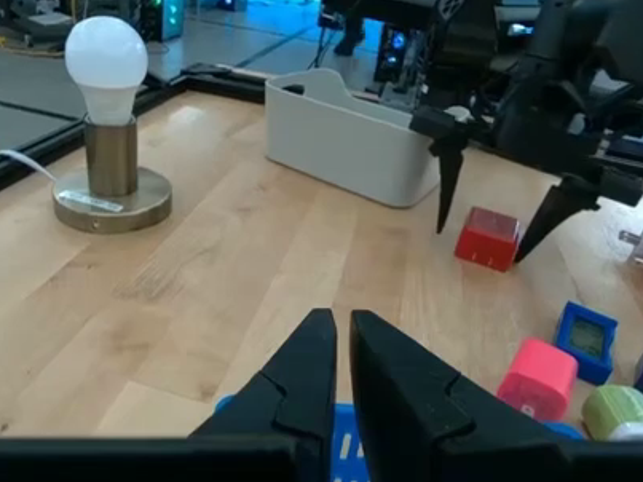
If the small blue clock at (584, 337) were slid straight up to the top edge of the photo, would it still be in the left half? Format: JSON -> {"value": "no"}
Which side of centre would the small blue clock at (584, 337) appear on in a copy of this photo wrongly mirrored left-to-right twice, right or left? Format: JSON -> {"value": "right"}
